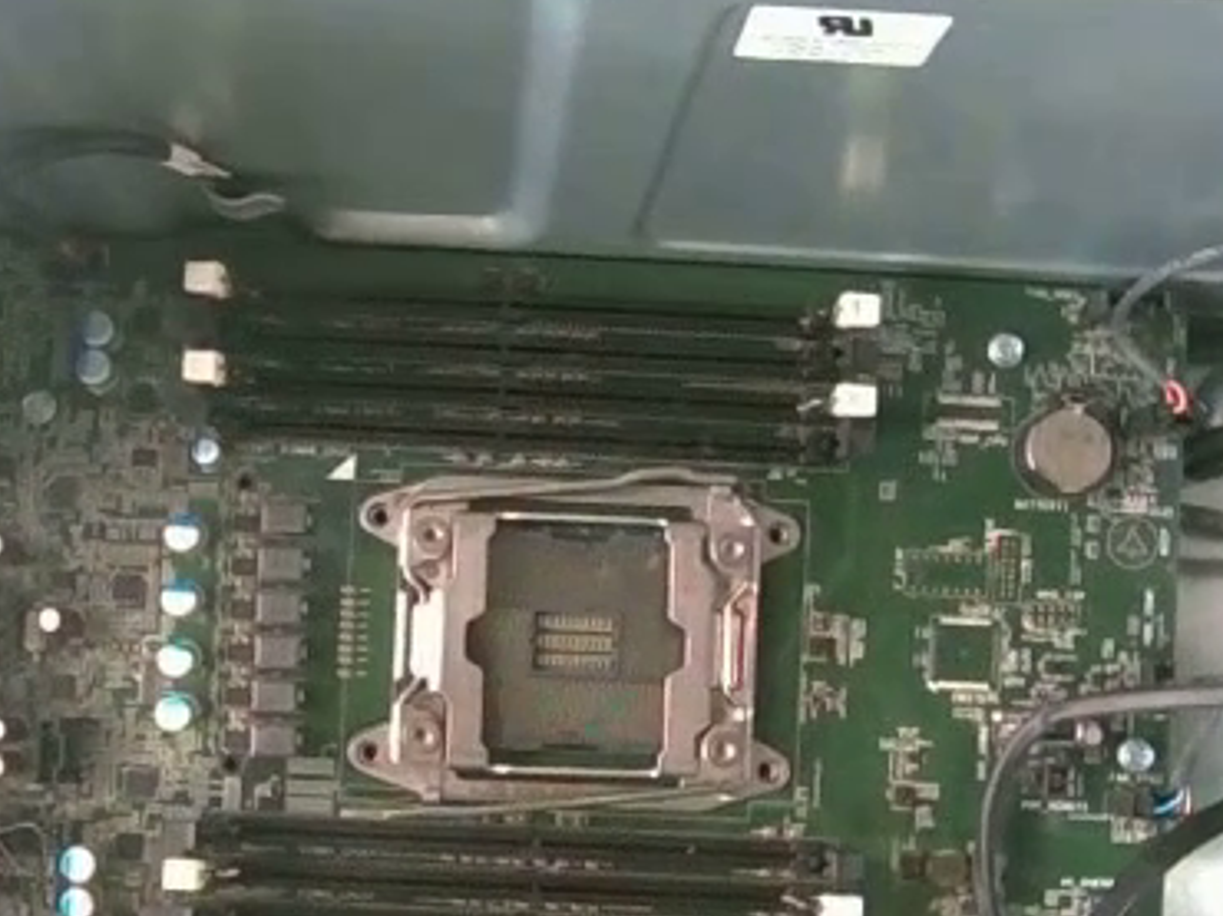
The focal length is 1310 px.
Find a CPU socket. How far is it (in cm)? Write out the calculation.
Pixel: (580, 620)
Opposite edges: (398, 638), (755, 638)
Apparent size = 755 - 398 = 357 px
True size ≈ 8.3 cm
Distance = focal length · true size / apparent size = 1310 · 8.3 / 357 = 30.5 cm
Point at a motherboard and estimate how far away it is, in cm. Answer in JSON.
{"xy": [497, 663], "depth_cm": 30.6}
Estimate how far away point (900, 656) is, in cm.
30.9
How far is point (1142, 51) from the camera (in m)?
0.20
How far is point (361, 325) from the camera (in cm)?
30.8
